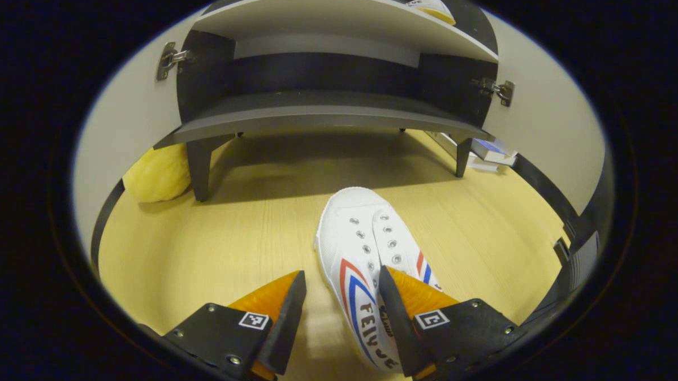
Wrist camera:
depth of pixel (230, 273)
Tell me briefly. The z-distance from the camera to pixel (230, 273) is 0.140 m.
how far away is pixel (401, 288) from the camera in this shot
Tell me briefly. Pixel (401, 288) appears at a camera distance of 0.098 m.
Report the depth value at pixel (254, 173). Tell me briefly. The depth of pixel (254, 173) is 0.266 m.
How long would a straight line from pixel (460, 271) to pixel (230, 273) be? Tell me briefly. Between pixel (460, 271) and pixel (230, 273), the distance is 0.252 m.
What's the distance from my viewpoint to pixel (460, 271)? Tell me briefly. Measured from the camera, pixel (460, 271) is 0.157 m away.
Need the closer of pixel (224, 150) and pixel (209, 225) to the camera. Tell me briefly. Of pixel (224, 150) and pixel (209, 225), the camera is closer to pixel (209, 225).
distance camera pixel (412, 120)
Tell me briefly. Pixel (412, 120) sits 0.179 m from the camera.
